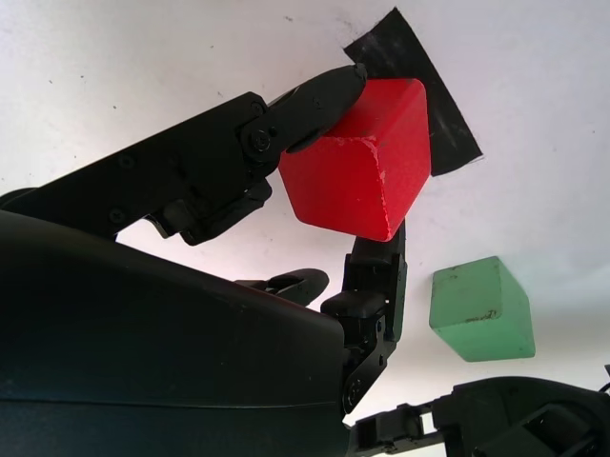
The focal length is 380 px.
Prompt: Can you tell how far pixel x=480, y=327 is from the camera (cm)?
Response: About 23.8 cm

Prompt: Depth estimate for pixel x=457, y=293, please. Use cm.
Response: About 25.4 cm

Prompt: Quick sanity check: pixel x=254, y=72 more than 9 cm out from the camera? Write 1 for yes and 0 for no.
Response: 1

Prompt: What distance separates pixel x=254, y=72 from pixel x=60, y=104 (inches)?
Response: About 6.0 in

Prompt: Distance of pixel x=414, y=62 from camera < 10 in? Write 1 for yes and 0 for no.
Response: 1

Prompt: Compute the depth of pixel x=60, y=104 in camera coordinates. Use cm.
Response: About 25.1 cm

